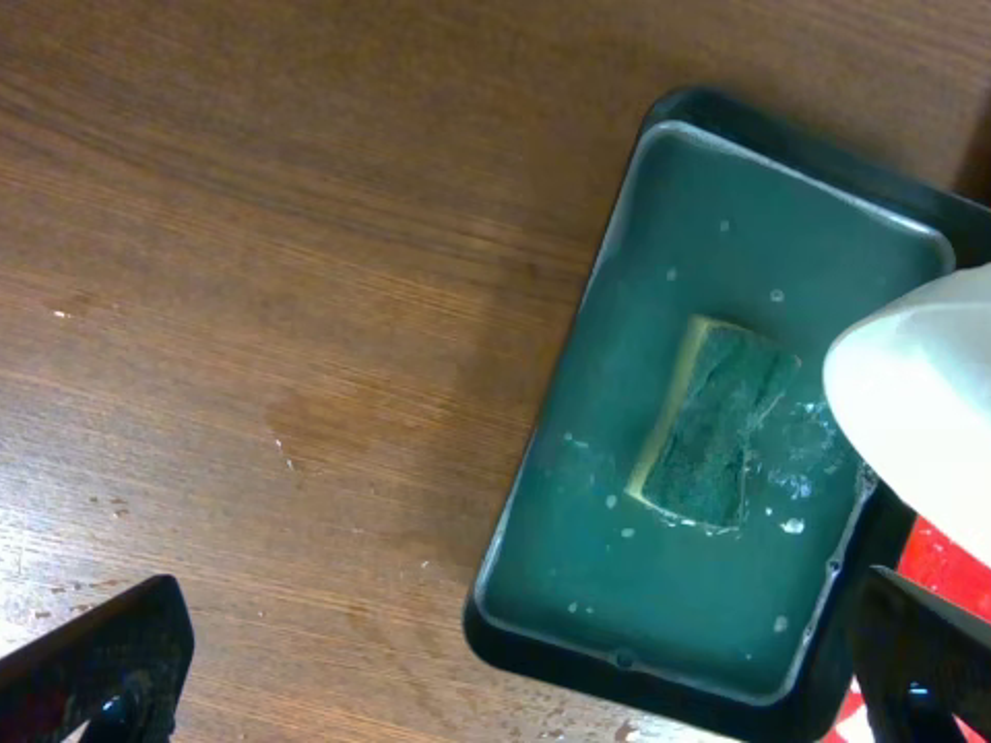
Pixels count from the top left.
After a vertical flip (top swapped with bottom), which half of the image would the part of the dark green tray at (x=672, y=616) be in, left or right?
Right
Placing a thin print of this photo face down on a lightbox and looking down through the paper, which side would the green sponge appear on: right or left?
Left
